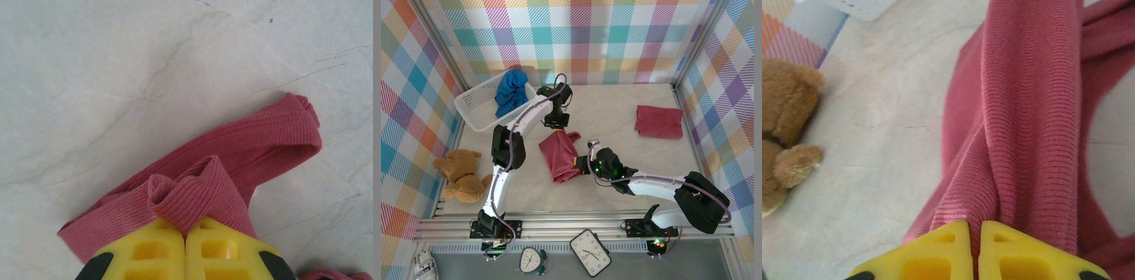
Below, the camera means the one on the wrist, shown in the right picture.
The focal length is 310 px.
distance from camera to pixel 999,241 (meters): 0.078
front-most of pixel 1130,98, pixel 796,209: pixel 1130,98
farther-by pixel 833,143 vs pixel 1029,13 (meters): 0.288
